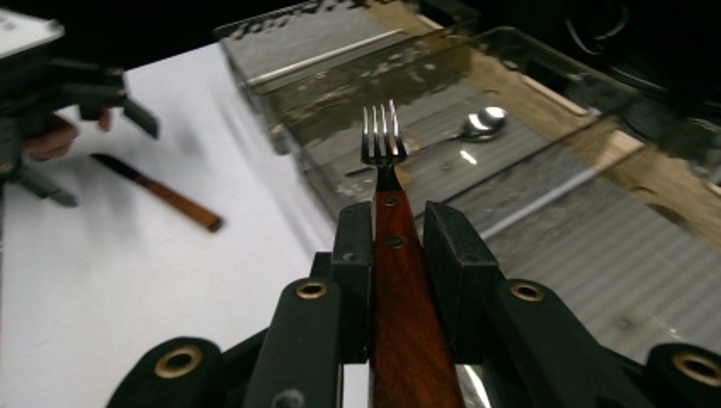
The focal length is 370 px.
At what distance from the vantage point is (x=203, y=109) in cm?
45.3

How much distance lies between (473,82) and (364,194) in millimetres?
199

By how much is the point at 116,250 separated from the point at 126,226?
2.6cm

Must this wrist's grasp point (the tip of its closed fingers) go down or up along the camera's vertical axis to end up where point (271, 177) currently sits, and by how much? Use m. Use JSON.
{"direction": "up", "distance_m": 0.033}

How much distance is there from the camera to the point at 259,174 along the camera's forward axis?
14.73 inches

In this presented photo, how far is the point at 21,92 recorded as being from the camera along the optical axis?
11.76 inches

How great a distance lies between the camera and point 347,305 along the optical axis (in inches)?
2.94

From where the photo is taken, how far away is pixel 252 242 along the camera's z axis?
0.323m

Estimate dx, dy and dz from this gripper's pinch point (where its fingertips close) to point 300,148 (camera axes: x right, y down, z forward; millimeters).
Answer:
(-55, -49, 172)

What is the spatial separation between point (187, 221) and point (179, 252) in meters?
0.033

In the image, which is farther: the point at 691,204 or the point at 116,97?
the point at 116,97

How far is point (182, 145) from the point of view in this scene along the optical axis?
41.3 centimetres

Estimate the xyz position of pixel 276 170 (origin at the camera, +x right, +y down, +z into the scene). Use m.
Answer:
(-0.085, -0.034, 0.376)

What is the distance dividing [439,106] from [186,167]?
0.935ft

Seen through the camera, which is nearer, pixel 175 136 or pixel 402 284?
pixel 402 284

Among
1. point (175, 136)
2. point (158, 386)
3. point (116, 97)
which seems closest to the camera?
point (158, 386)

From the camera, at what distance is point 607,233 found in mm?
302

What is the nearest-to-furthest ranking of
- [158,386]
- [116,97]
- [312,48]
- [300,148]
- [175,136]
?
[158,386] < [300,148] < [116,97] < [175,136] < [312,48]

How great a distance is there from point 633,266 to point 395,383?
11.85 inches

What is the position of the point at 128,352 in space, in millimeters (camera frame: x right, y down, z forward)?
(-170, 109, 268)

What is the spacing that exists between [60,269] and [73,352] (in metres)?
0.087

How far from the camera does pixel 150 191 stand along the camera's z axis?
0.362m

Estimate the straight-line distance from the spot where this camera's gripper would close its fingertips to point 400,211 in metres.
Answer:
0.026

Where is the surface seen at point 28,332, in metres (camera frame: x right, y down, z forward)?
(-0.258, 0.100, 0.285)

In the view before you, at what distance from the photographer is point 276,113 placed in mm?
348

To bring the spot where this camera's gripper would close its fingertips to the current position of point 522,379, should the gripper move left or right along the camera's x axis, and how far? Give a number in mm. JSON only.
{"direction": "right", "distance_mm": 17}

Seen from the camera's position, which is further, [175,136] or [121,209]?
[175,136]
